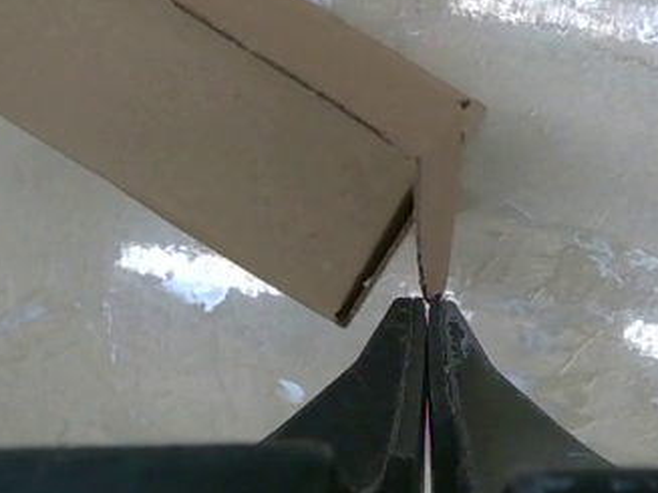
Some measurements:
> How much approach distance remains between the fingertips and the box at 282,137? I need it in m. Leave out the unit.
0.039
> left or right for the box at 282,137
left
